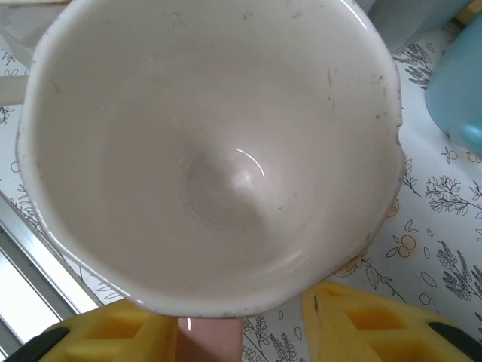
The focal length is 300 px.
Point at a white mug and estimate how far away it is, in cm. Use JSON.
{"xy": [211, 151], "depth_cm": 15.0}
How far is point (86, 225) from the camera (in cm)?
6.5
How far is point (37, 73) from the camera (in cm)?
6.1
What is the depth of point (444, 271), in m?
0.17
